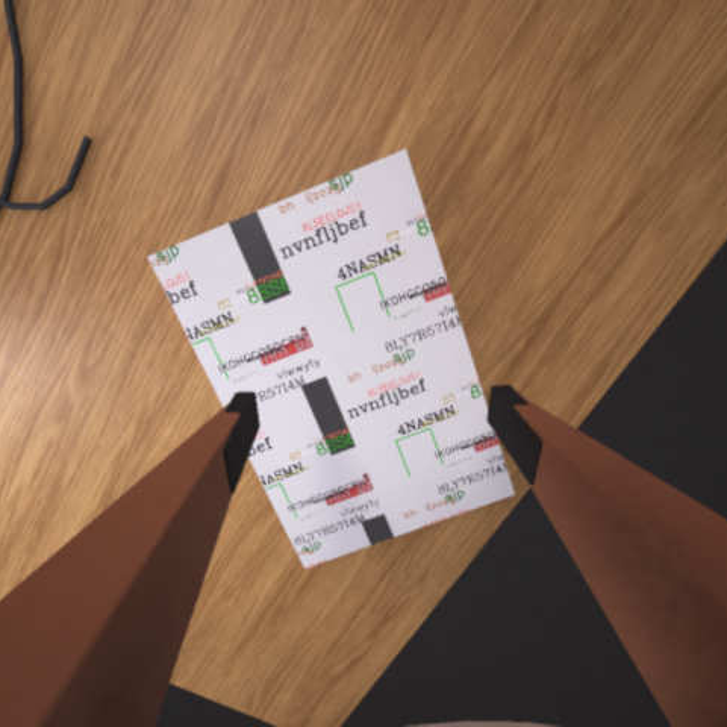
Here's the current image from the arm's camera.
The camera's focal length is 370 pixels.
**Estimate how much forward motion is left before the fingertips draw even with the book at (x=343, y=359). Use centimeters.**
8.6 centimeters

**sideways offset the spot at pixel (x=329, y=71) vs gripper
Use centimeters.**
2.0 centimeters left

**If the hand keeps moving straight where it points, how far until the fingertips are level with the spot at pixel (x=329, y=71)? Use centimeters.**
14.8 centimeters

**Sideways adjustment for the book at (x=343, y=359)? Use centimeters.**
1.3 centimeters left

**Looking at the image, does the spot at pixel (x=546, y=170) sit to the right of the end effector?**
yes

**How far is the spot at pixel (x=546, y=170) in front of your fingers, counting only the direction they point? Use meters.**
0.142 meters

